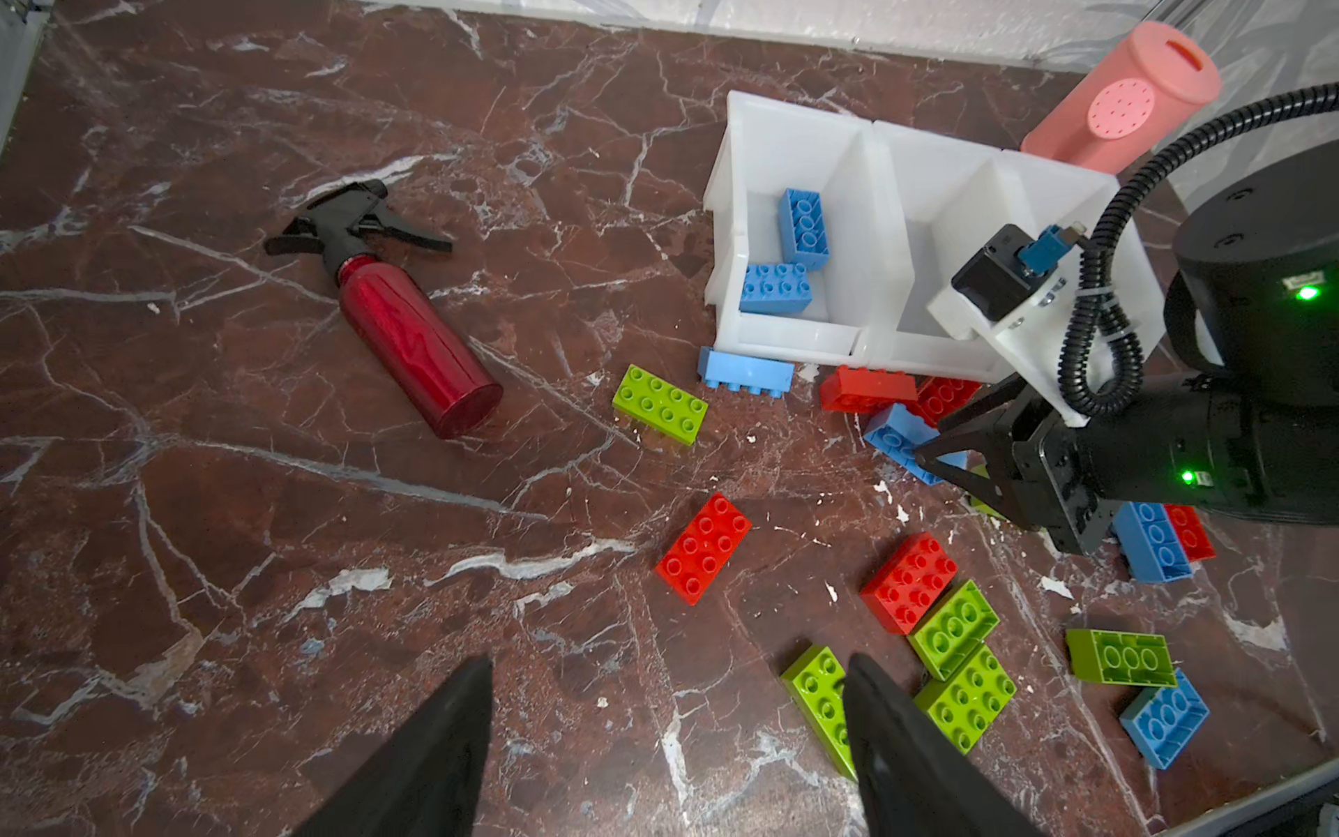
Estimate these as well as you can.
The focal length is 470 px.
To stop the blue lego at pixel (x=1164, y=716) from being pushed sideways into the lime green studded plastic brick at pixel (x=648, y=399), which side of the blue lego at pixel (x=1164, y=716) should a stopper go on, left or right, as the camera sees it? left
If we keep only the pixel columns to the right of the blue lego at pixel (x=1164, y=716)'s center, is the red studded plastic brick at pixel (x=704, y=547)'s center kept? no
